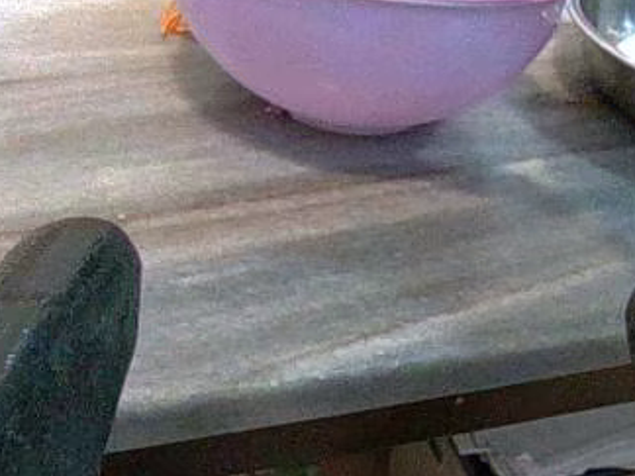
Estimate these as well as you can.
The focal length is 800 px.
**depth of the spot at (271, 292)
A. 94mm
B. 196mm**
B.

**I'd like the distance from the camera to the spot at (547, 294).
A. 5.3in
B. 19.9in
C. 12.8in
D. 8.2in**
D.

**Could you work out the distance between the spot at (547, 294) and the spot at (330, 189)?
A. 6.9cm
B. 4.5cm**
A.

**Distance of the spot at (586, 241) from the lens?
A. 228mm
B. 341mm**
A.

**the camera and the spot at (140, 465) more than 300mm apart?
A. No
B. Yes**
A.

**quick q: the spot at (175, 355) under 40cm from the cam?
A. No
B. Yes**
B.

